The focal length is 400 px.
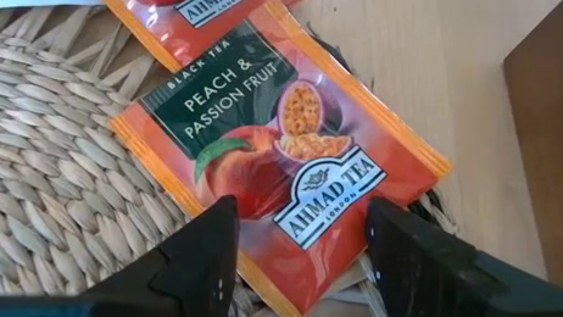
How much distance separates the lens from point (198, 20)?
0.133 metres

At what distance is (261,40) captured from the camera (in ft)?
0.423

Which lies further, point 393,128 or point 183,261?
point 393,128

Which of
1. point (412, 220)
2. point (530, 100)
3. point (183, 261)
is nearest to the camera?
point (183, 261)

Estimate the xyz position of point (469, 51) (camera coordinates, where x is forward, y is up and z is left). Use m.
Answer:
(0.151, 0.040, -0.070)

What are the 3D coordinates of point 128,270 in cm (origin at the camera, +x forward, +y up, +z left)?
(6.6, -1.9, 2.6)

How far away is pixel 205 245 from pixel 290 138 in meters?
0.044

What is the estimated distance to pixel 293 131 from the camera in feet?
0.368

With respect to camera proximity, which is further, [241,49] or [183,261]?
[241,49]

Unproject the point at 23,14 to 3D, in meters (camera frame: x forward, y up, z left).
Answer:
(0.133, 0.051, 0.091)

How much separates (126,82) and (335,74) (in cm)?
6.9

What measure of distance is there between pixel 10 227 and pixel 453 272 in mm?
110

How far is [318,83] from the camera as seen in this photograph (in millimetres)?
125

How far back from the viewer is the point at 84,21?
0.448 feet

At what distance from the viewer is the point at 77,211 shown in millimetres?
111

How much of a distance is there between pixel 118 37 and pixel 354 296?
0.377 feet

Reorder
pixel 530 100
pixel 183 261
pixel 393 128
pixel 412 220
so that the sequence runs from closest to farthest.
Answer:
pixel 183 261, pixel 412 220, pixel 393 128, pixel 530 100

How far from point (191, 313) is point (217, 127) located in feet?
0.187

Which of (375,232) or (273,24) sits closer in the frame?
(375,232)

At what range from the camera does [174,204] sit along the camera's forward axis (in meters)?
0.113

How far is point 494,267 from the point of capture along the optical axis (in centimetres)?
7.2

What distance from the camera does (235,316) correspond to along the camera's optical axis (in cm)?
10.4
